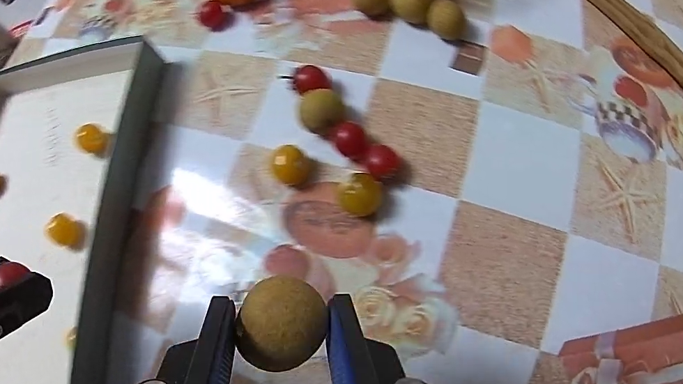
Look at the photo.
the brown round fruit located at x=282, y=316_width: 23 mm
the brown round fruit located at x=282, y=316 distance to camera: 104 mm
